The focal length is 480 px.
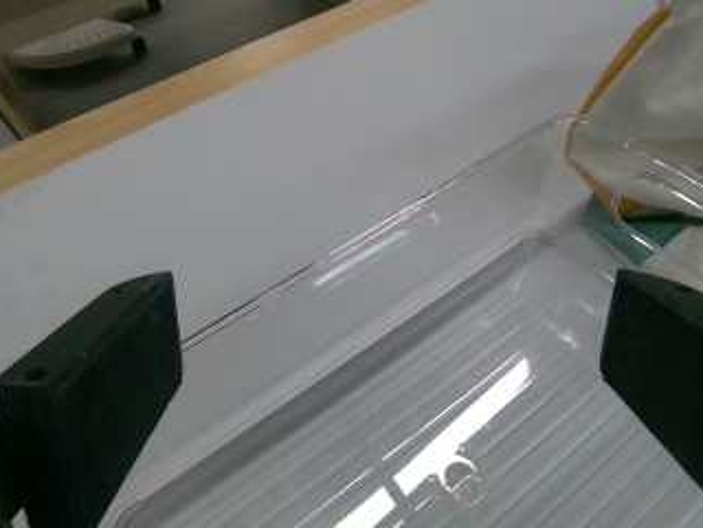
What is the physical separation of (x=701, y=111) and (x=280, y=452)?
0.252m

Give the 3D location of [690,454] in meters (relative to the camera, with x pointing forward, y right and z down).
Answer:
(0.077, 0.054, 0.030)

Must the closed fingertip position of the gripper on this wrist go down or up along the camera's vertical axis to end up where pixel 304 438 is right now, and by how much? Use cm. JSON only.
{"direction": "down", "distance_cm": 6.9}

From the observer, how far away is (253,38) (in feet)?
5.525

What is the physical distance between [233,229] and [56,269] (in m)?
0.111

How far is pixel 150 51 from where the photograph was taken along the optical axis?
1.693 metres

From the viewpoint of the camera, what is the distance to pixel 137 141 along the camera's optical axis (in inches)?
14.10

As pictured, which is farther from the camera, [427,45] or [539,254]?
[427,45]

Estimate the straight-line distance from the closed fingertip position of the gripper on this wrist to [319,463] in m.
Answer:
0.119

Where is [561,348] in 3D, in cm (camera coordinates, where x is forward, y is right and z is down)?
(22.5, 9.8, 4.0)

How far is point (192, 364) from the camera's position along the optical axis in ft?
0.777

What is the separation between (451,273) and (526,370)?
0.063 metres

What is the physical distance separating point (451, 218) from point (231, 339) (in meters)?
0.141

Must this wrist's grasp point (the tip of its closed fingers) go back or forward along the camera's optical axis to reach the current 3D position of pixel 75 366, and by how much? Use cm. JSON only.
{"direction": "back", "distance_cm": 5.1}

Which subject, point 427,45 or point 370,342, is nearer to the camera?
point 370,342

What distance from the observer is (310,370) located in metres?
0.229

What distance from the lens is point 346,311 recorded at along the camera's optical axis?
0.813ft

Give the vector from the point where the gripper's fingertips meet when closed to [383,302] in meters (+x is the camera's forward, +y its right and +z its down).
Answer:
(0.135, 0.010, 0.013)

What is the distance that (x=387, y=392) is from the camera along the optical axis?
21.8 cm

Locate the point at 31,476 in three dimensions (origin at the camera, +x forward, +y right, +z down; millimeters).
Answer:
(61, -42, 28)

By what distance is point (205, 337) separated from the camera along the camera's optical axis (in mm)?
246

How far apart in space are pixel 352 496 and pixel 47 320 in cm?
19.5

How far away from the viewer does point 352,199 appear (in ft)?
0.979

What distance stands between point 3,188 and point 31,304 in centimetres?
15.1

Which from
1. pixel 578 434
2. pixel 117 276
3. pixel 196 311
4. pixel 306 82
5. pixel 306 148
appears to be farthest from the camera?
pixel 306 82

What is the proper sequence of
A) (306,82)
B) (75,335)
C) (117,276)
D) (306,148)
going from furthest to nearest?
(306,82), (306,148), (117,276), (75,335)

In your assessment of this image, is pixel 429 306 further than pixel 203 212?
No
